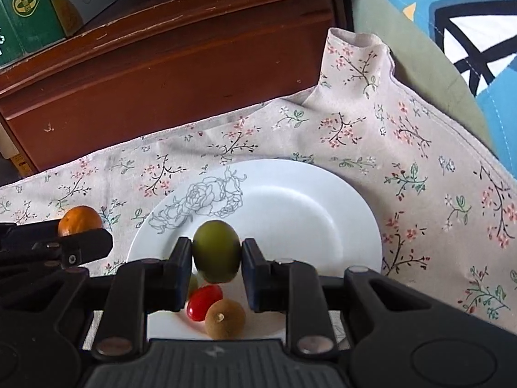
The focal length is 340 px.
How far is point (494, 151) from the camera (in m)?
0.153
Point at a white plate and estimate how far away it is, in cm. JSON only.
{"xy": [310, 205], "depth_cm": 28.2}
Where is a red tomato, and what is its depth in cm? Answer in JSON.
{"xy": [200, 301], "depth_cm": 22.6}
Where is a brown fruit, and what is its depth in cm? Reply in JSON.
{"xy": [224, 318], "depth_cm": 20.1}
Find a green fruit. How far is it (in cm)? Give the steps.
Location: (217, 250)
Edges: (216, 220), (216, 283)
Apparent span = 283 - 220 = 63 px
Real span ≈ 2.6 cm
Distance from the camera = focal length · real span / apparent span = 340 · 2.6 / 63 = 14.0 cm
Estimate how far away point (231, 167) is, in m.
0.332
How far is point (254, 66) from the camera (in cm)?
36.9
